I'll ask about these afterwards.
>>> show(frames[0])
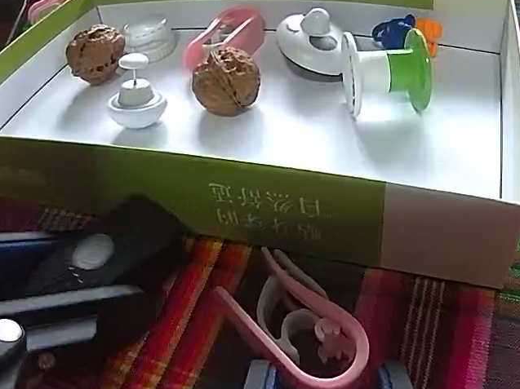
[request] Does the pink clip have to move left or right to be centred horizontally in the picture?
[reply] left
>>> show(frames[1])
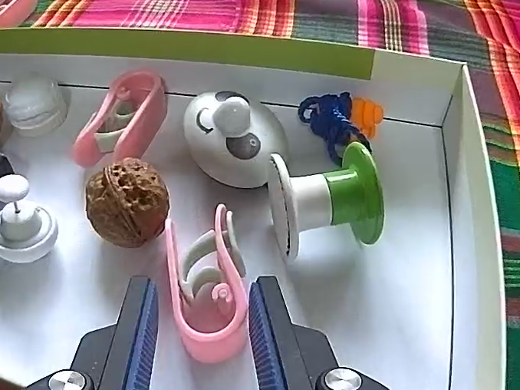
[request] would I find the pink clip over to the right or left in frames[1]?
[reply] left
